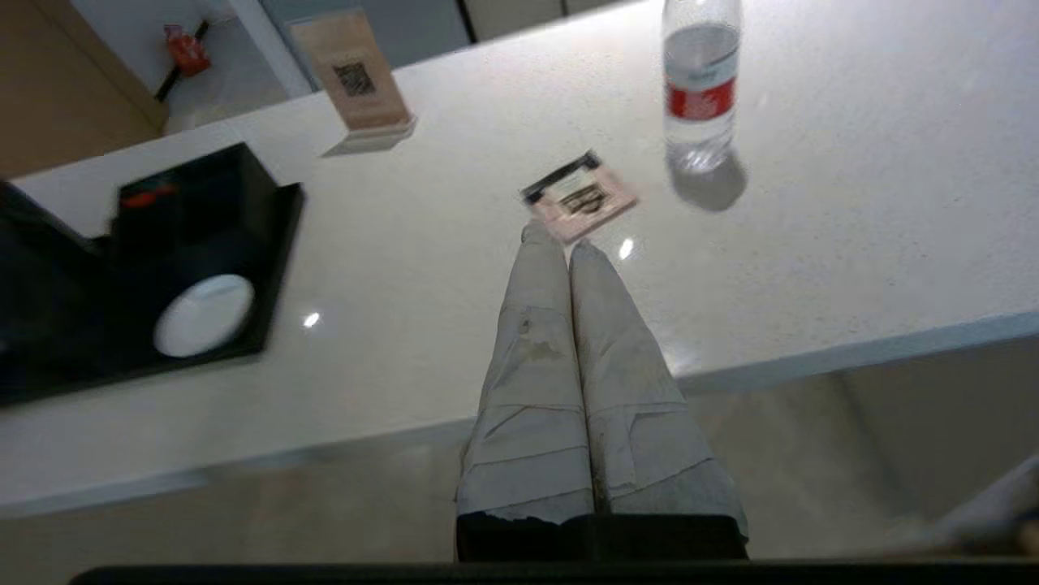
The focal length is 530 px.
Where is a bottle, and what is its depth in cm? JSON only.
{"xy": [698, 151], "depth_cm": 50.5}
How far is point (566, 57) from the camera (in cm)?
71.1
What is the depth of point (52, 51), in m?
2.213
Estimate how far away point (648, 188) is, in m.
0.527
